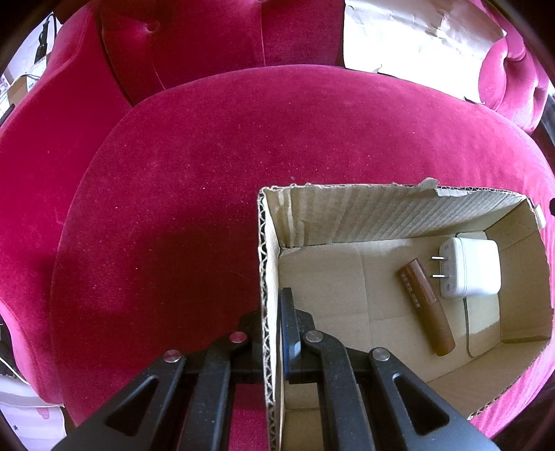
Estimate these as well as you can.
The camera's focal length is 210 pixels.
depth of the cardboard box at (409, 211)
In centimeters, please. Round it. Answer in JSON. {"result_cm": 10}
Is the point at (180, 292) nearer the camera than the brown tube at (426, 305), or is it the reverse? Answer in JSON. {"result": "brown tube at (426, 305)"}
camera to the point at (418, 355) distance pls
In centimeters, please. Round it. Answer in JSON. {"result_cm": 11}
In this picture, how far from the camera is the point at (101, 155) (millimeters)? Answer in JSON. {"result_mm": 215}
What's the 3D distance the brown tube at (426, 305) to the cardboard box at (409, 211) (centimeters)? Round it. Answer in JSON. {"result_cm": 6}
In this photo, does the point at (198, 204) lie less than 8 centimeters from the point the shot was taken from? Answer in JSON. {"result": false}
